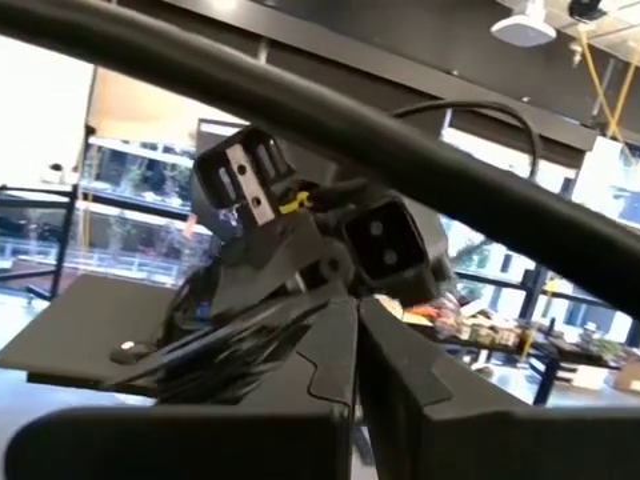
Operator: distance camera the spot at (50,163)
[1] 1.73 meters
[2] 2.71 meters
Robot: [2] 2.71 meters
Operator: depth of the spot at (604,359)
[1] 2.66 meters
[2] 1.44 meters
[3] 0.42 meters
[4] 0.77 meters
Robot: [1] 2.66 meters
Operator: Which one is closer to the lens, the spot at (130,364) or the spot at (120,110), in this image?
[1] the spot at (130,364)
[2] the spot at (120,110)
Robot: [1] the spot at (130,364)
Operator: The spot at (467,454) and the spot at (244,196): which is further from the camera?
[1] the spot at (244,196)
[2] the spot at (467,454)
Robot: [1] the spot at (244,196)
Operator: Find the distance between the spot at (120,110) and the spot at (130,364).
[1] 1.29 meters
[2] 2.64 meters
Robot: [2] 2.64 meters
Operator: What's the camera depth reading for the spot at (140,227)?
[1] 5.18 meters
[2] 3.21 meters
Robot: [2] 3.21 meters
